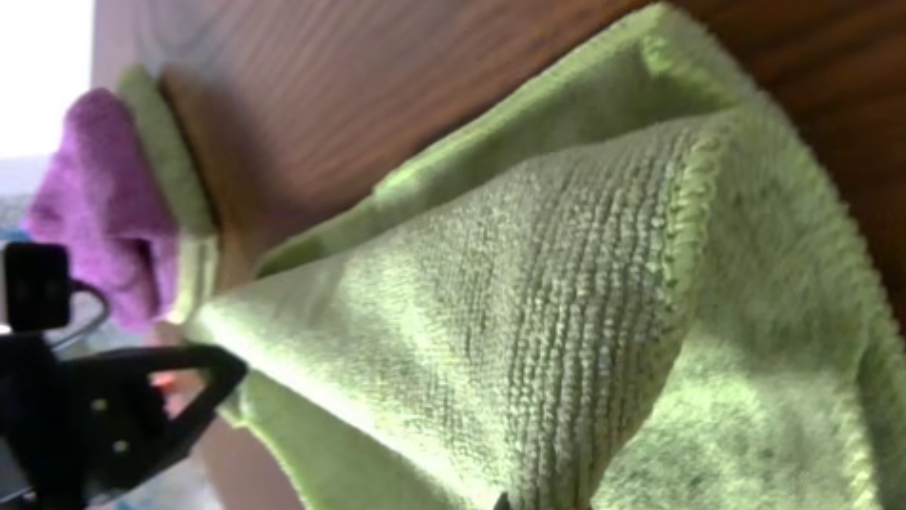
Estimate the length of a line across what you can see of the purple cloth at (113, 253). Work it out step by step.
True span ≈ 14.1 cm
Opposite edges: (63, 134), (144, 327)
Span in the image = √((144 − 63)² + (327 − 134)²) = 209 px
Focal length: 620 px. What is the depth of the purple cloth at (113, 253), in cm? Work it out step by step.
Depth = focal length × true span ÷ span in the image = 620 × 14.1 ÷ 209 = 41.8 cm
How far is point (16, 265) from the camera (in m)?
0.275
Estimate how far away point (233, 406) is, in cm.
29.9
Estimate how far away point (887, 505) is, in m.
0.098
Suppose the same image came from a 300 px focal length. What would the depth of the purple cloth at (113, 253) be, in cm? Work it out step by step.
Depth = focal length × true span ÷ span in the image = 300 × 14.1 ÷ 209 = 20.2 cm
